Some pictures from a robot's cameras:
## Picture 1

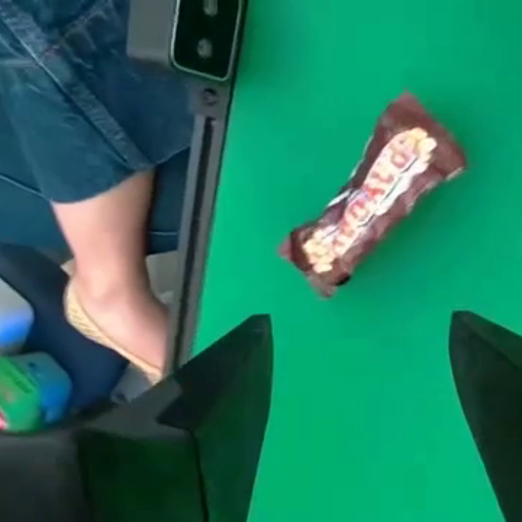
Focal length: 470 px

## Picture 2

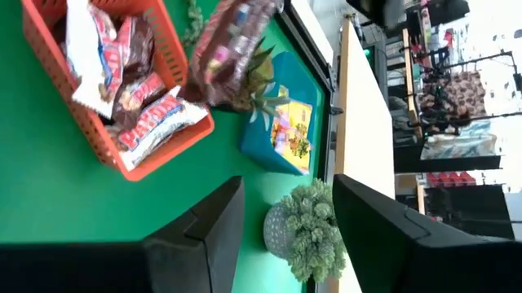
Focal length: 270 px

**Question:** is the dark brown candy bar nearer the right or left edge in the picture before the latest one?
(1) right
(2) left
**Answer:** 1

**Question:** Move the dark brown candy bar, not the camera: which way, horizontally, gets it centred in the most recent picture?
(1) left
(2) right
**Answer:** 2

